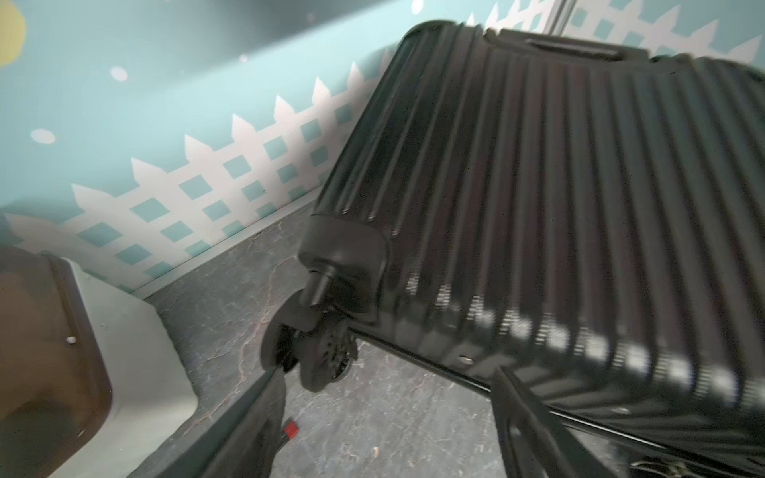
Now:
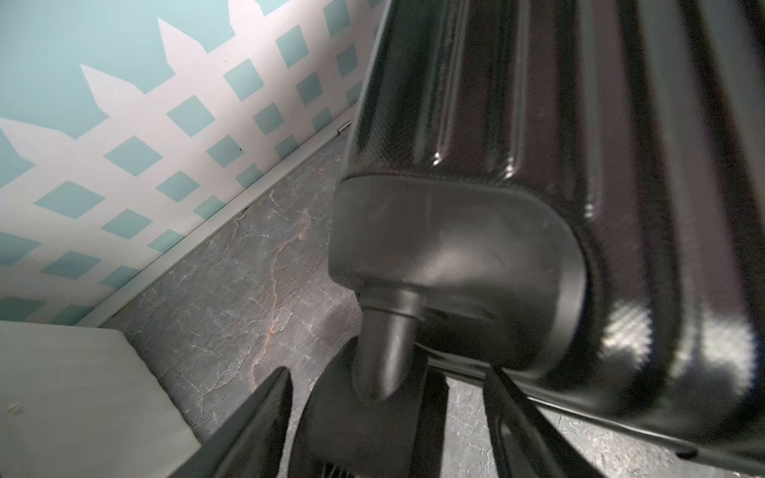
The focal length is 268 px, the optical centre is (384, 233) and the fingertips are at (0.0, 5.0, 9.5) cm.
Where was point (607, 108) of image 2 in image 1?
[411, 200]
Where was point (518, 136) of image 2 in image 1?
[374, 206]
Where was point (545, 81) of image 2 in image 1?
[394, 186]
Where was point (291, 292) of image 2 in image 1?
[281, 295]
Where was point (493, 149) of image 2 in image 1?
[363, 210]
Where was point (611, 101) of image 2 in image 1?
[413, 197]
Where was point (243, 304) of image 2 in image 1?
[245, 299]
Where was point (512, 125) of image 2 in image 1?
[373, 202]
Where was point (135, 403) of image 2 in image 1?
[159, 352]
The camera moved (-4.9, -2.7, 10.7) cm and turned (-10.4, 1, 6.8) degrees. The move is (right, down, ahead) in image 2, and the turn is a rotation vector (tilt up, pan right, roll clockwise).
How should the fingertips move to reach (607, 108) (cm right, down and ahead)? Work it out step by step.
In image 1: (411, 200)
Lens distortion: small
With the camera's turn undone = (411, 200) rotated by (10.4, -1, -6.8) degrees = (400, 146)
Parallax in x = 400 − 607 = -207 px
Pixels from centre = 400 − 384 = 16 px
Depth = (focal length × move right − pixels from centre × move ahead) / parallax = (268 × (-4.9) − 16 × 10.7) / (-207) = (-1313.2 − 171.2) / (-207) = -1484.4 / (-207) = 7.2 cm
Right of the camera ≈ 6.0 cm
Down from the camera ≈ -3.1 cm
From the fingertips = (right, down, depth) − fingertips = (6.0, -3.1, 7.2) − (0.0, 5.0, 9.5) = (6.0, -8.1, -2.3) cm
Is that point where the fingertips would close? no
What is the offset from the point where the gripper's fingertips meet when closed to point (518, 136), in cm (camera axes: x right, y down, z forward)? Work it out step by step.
In image 1: (374, 206)
Lens distortion: small
With the camera's turn undone = (374, 206) rotated by (10.4, -1, -6.8) degrees = (363, 157)
Parallax in x = 363 − 518 = -155 px
Pixels from centre = 363 − 384 = -21 px
Depth = (focal length × move right − pixels from centre × move ahead) / parallax = (268 × (-4.9) − (-21) × 10.7) / (-155) = (-1313.2 − (-224.7)) / (-155) = -1088.5 / (-155) = 7.0 cm
Right of the camera = (x − centre x) × depth / focal length = (518 − 384) × 7.0 / 268 = 3.5 cm
Down from the camera = (y − centre y) × depth / focal length = (136 − 233) × 7.0 / 268 = -2.5 cm
From the fingertips = (right, down, depth) − fingertips = (3.5, -2.5, 7.0) − (0.0, 5.0, 9.5) = (3.5, -7.5, -2.5) cm
Is that point where the fingertips would close? no
